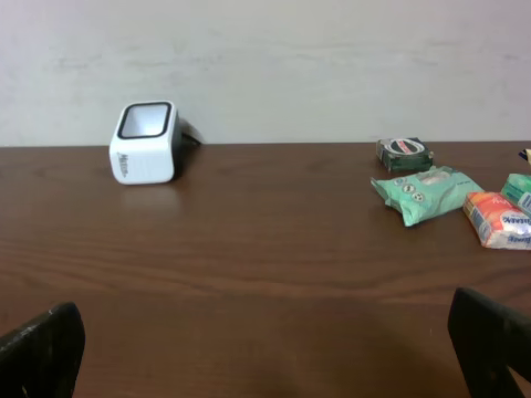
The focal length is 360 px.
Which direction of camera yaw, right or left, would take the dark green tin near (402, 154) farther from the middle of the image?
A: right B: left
B
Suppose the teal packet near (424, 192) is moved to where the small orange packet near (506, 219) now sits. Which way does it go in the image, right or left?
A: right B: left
A
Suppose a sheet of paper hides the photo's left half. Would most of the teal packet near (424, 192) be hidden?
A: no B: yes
A
